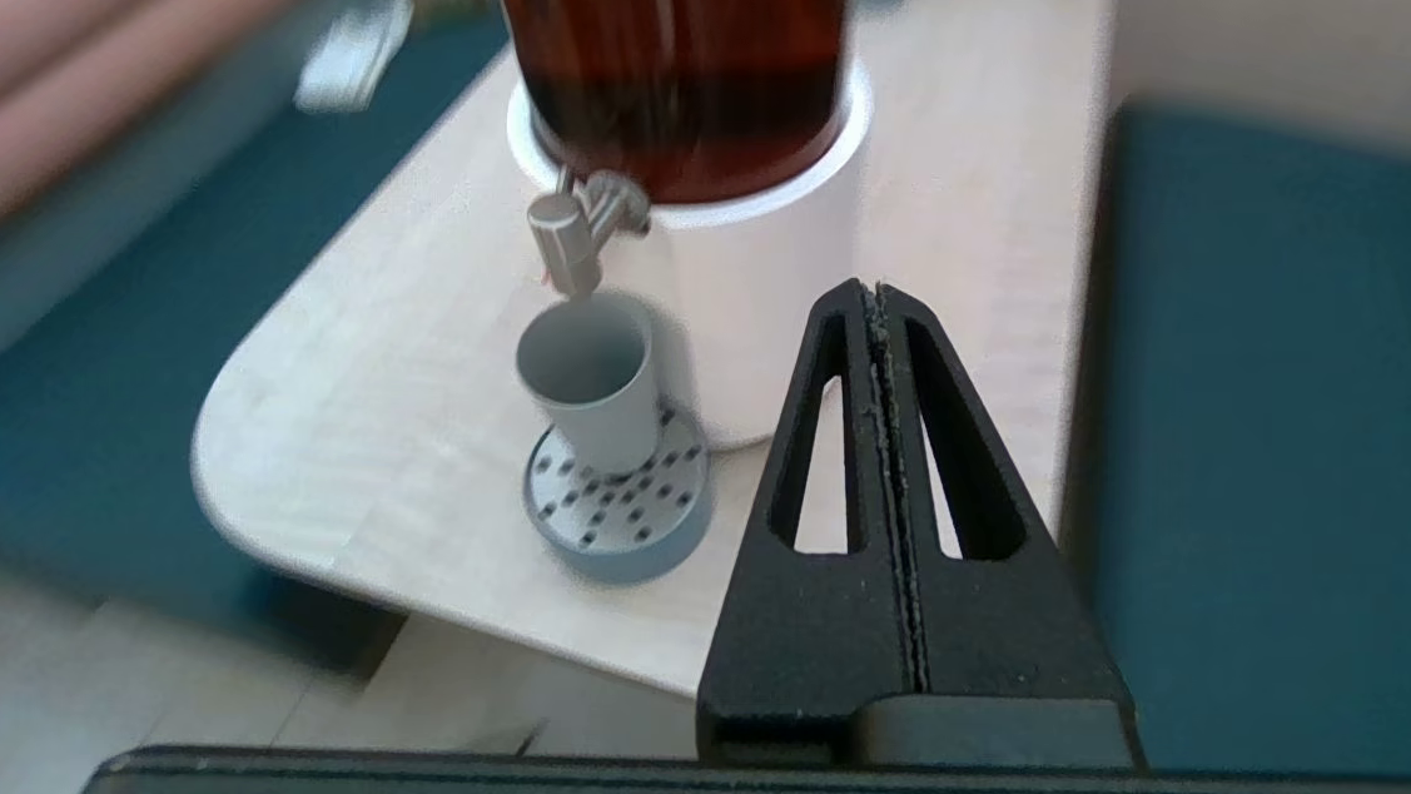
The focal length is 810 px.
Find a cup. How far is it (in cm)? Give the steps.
Pixel: (587, 372)
Endpoints: (528, 392), (655, 379)
Size in the image = √((655 - 528)² + (392 - 379)²) = 128 px
Actual size ≈ 7.1 cm
Depth = focal length · actual size / size in the image = 810 · 7.1 / 128 = 44.9 cm
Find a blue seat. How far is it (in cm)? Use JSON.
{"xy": [1345, 614], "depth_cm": 82.4}
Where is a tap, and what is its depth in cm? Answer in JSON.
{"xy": [576, 219], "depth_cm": 37.5}
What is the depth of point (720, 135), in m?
0.389
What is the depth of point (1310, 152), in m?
1.257
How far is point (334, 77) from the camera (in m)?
1.389
